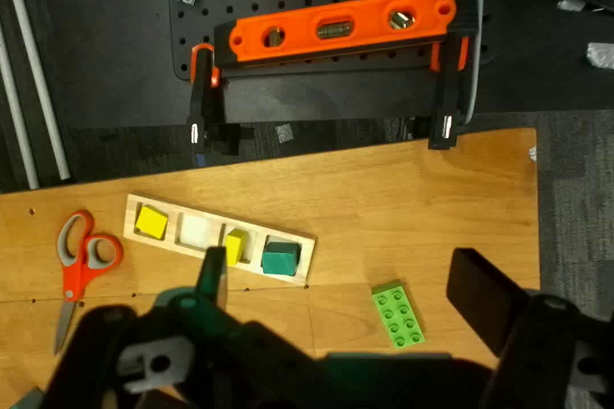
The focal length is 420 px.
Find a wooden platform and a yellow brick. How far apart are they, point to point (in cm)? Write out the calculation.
Wooden platform: at (394, 202), depth ≈ 41.8 cm
Yellow brick: at (152, 219), depth ≈ 46.5 cm
Gap in the image plane ≈ 25.6 cm
Depth gap = 46.5 - 41.8 = 4.7 cm
Straight-line distance = √(gap in the image plane² + depth gap²) = √(25.6² + 4.7²) = 26.0 cm
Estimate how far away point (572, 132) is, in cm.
107.9
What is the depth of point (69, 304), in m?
0.528
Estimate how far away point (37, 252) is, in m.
0.526
